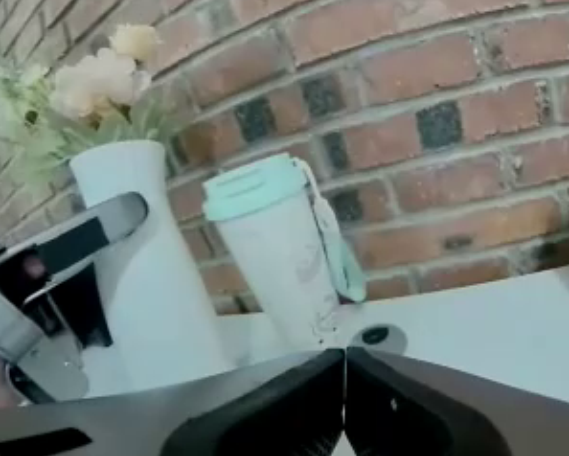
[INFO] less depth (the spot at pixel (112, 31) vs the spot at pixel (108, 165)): the spot at pixel (108, 165)
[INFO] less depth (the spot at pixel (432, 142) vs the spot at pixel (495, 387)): the spot at pixel (495, 387)
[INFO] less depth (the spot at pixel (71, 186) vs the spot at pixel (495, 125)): the spot at pixel (495, 125)
